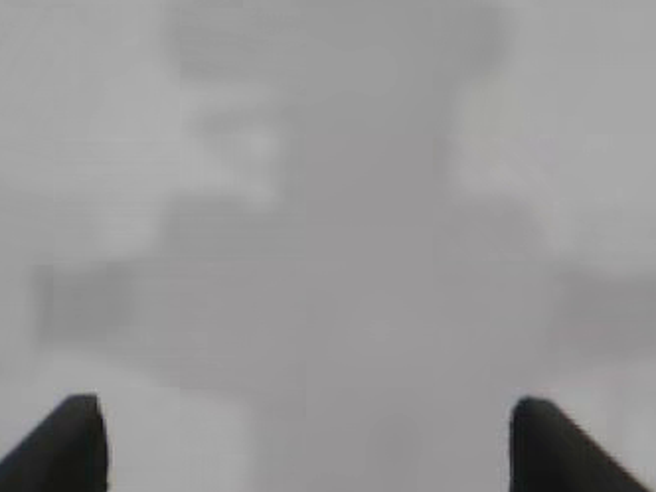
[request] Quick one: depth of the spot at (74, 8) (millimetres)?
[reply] About 260 millimetres.
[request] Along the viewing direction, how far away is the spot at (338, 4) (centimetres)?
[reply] Maybe 26.0 centimetres.
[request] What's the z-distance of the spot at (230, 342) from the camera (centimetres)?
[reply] I'd say 27.4 centimetres.
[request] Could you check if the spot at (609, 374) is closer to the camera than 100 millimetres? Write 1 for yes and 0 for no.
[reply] 0
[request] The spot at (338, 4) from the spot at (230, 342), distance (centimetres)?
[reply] Somewhere around 9.4 centimetres.
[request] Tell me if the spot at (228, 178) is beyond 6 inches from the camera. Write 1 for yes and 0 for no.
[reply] 1
